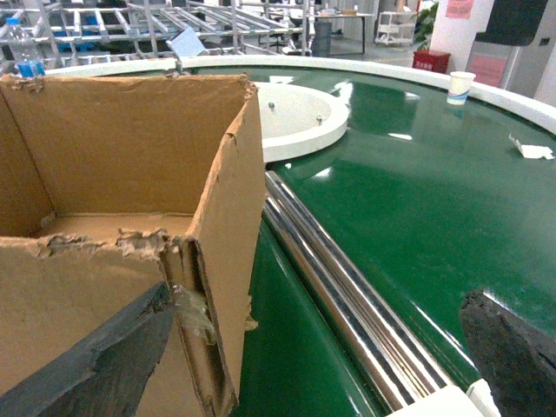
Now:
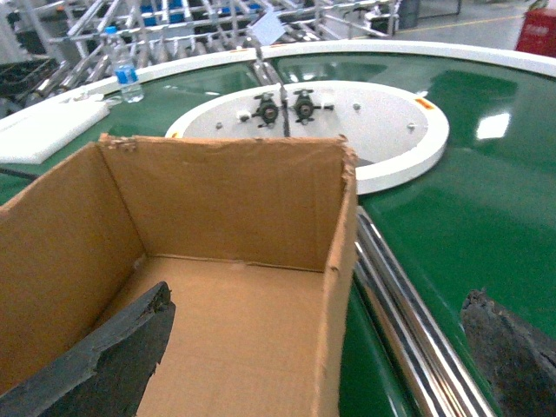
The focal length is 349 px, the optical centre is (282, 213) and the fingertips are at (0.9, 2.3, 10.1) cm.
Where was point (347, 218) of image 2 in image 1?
[245, 113]
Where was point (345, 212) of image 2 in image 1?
[244, 109]
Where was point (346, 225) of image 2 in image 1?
[244, 116]
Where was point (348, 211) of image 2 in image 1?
[248, 110]
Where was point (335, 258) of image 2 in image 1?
[232, 128]
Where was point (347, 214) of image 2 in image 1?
[246, 111]
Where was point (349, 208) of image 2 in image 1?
[249, 109]
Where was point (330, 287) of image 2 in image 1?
[224, 150]
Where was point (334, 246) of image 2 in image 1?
[232, 124]
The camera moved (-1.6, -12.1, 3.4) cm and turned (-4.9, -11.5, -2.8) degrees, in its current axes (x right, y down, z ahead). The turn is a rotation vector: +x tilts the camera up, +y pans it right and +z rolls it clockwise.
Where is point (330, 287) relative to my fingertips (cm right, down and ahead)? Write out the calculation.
Same point in image 1: (224, 150)
Lens distortion: small
Corrected for the turn = (224, 150) rotated by (4.9, 11.5, 2.8) degrees = (298, 118)
Parallax in y = 118 − 287 = -169 px
Pixels from centre = 118 − 213 = -95 px
Depth = (focal length × move down − pixels from centre × move ahead) ÷ parallax = (349 × (-12.1) − (-95) × 3.4) ÷ (-169) = (-4222.9 − (-323)) ÷ (-169) = -3899.9 ÷ (-169) = 23.1 cm
Right of the camera = (x − centre x) × depth ÷ focal length = (330 − 282) × 23.1 ÷ 349 = 3.2 cm
Down from the camera = (y − centre y) × depth ÷ focal length = (287 − 213) × 23.1 ÷ 349 = 4.9 cm
From the fingertips = (right, down, depth) − fingertips = (3.2, 4.9, 23.1) − (0.9, 2.3, 10.1) = (2.3, 2.6, 13.0) cm
If I closed now, would that point be between the fingertips? no
